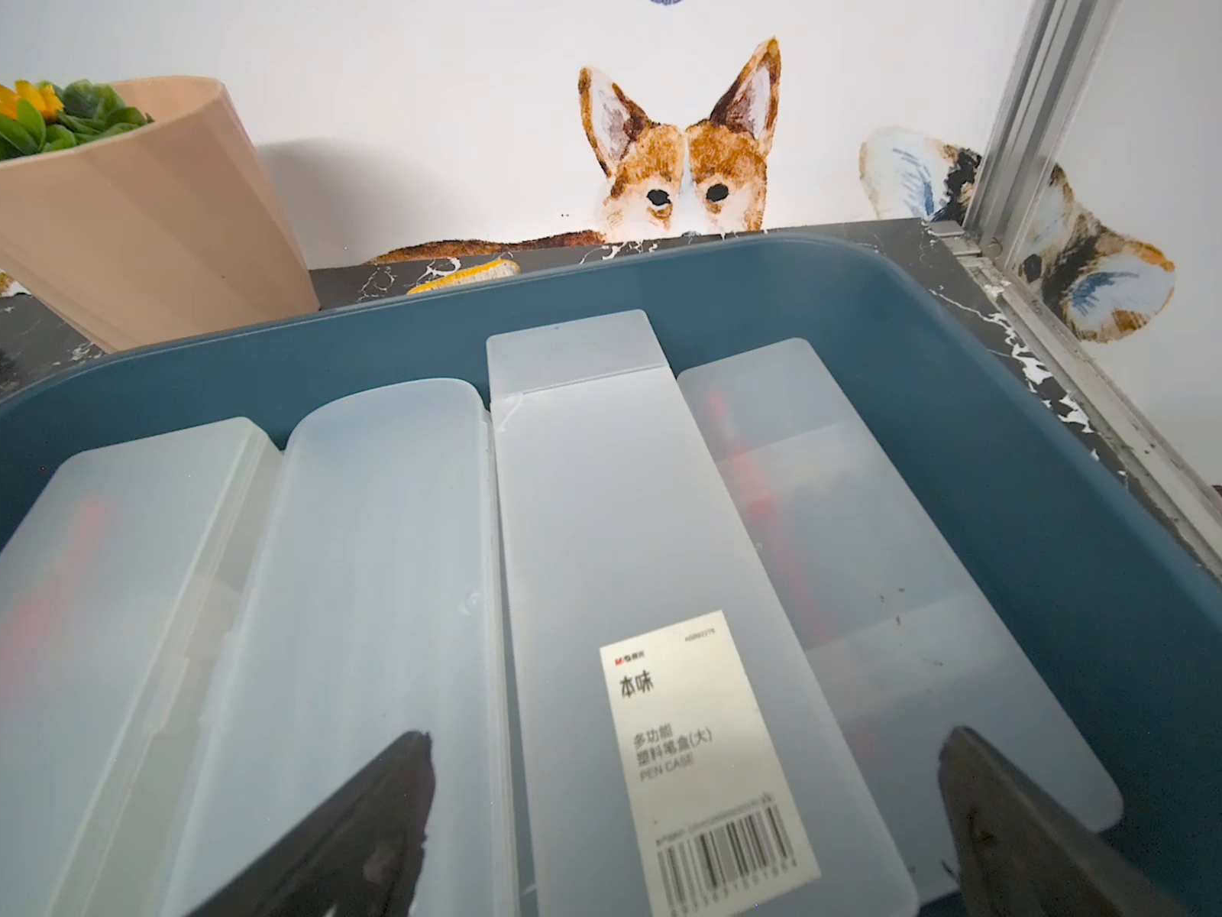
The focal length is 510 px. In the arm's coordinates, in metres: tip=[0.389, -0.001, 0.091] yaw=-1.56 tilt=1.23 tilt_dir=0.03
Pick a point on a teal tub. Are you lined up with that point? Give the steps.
Teal tub: pixel (1047, 477)
Where the gripper would land if lowered vertically: (696, 786)
Offset right in the picture ≈ 0.102 m
Offset up in the picture ≈ 0.071 m
Picture right, in the arm's axes = (cos(yaw), sin(yaw)) = (cos(-1.56), sin(-1.56)) = (0.011, -1.000)
Picture up, in the arm's axes = (-sin(yaw), cos(yaw)) = (1.000, 0.011)
Move = offset right × picture right + offset up × picture up = 0.102 × (0.011, -1.000) + 0.071 × (1.000, 0.011) = (0.072, -0.101) m
Goal = tip + move = (0.389, -0.001) + (0.072, -0.101) = (0.461, -0.102) m
Distance to move = √(0.072² + (-0.101)²) = 0.124 m
Lined up (within 0.02 m)? 0.124 ≥ 0.02, so no
